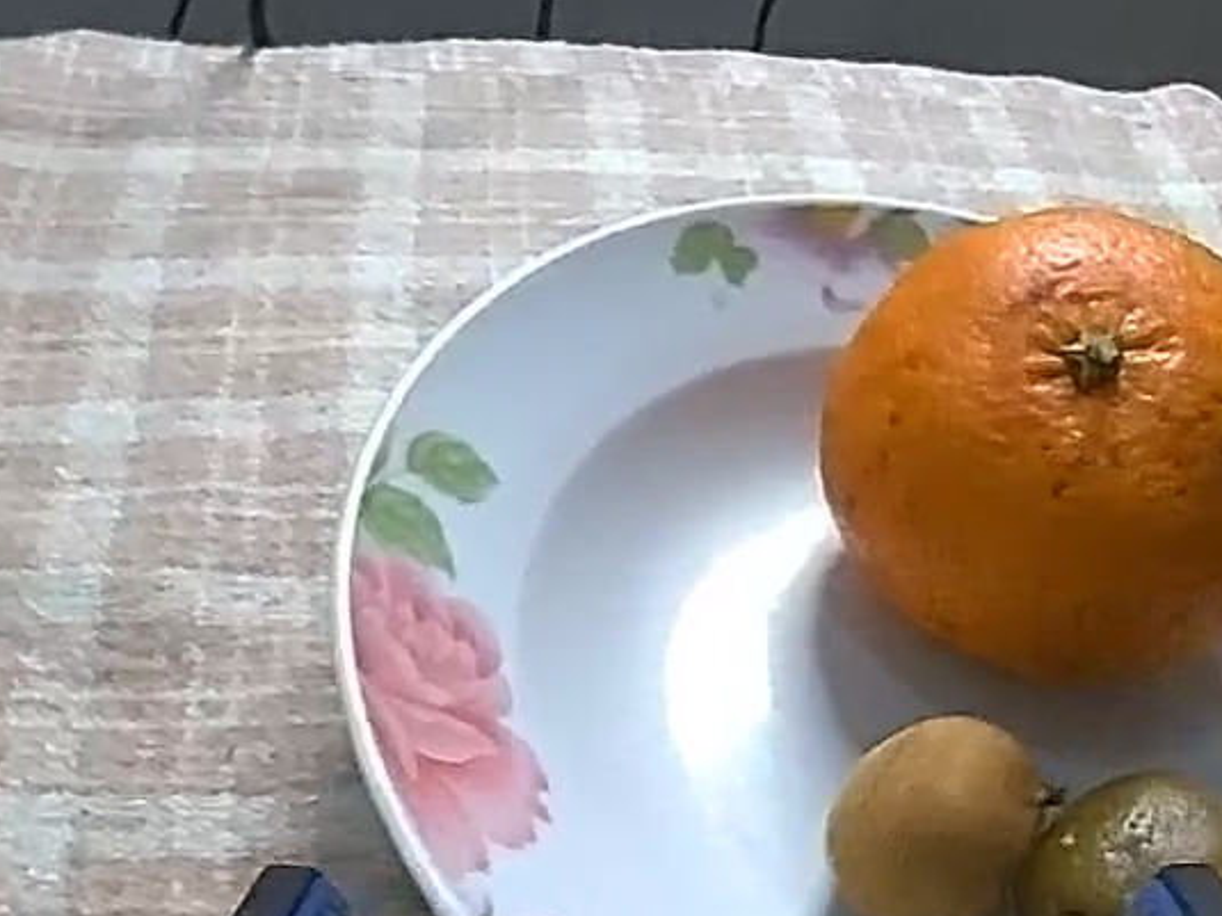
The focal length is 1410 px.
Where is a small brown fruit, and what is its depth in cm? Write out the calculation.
Location: (939, 814)
Edges: (844, 786), (1020, 864)
Size in pixels = sqrt((1020 - 844)**2 + (864 - 786)**2) = 193 px
True size ~ 2.4 cm
Depth = focal length * true size / size in pixels = 1410 * 2.4 / 193 = 17.5 cm
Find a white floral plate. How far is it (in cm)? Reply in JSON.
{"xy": [622, 668], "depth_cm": 19.6}
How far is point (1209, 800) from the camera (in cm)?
17.2
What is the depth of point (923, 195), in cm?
31.1
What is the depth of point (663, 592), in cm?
20.7
